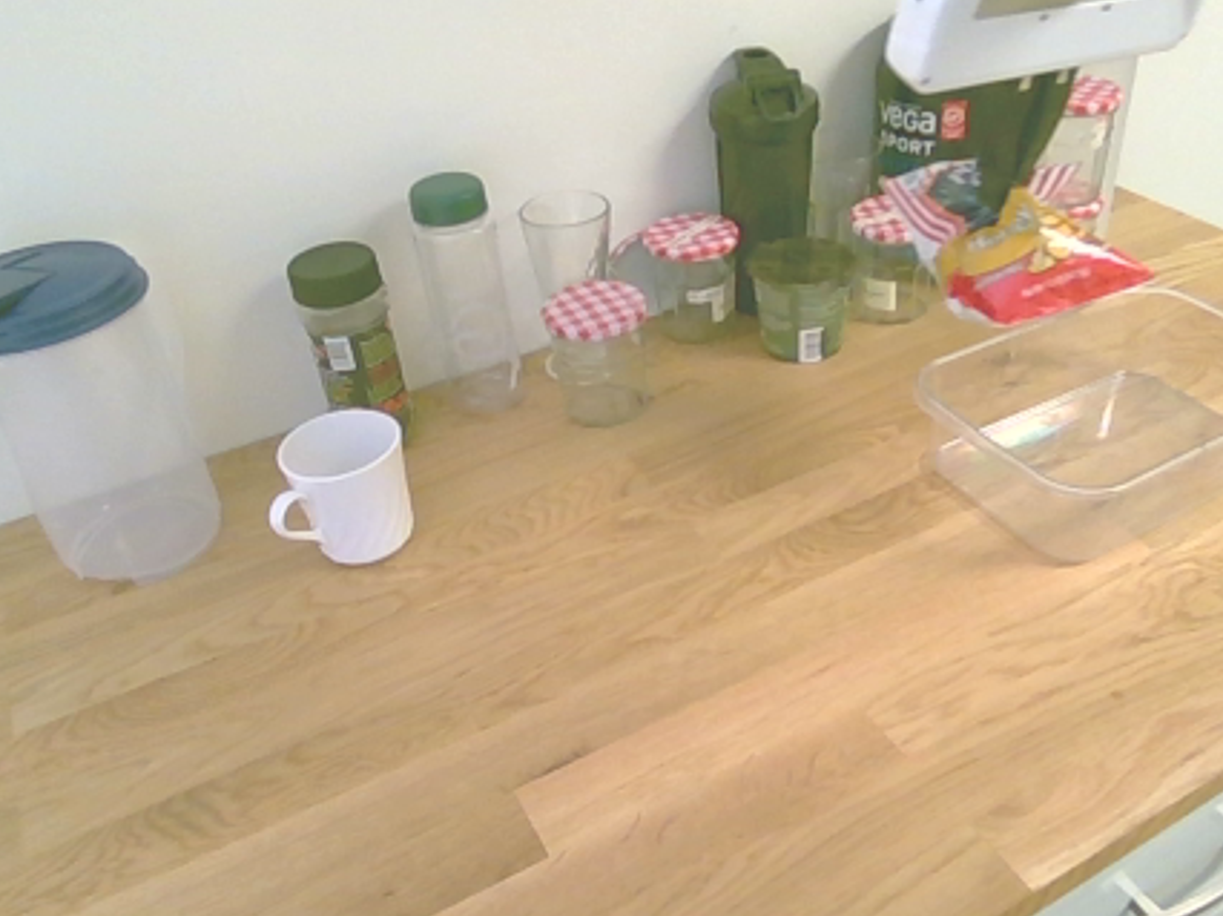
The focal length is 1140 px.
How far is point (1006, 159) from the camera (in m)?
0.686
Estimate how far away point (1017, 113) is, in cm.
66.5
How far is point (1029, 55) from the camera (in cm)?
62.9
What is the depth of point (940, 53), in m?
0.599
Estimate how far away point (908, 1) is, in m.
0.593
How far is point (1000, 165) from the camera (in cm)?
69.3
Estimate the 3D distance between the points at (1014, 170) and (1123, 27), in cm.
9.7
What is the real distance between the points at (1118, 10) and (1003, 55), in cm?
7.7
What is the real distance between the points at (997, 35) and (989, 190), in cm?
12.4
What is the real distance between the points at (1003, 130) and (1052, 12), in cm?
7.6
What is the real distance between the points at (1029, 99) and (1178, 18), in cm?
9.9
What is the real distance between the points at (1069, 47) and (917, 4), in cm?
10.9
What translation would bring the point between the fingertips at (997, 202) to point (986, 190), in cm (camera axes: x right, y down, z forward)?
-0.9, -0.6, -0.6
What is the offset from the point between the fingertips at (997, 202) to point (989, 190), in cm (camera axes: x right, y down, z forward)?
-0.8, -0.5, -0.9
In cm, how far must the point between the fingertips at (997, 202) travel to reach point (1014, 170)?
3.2
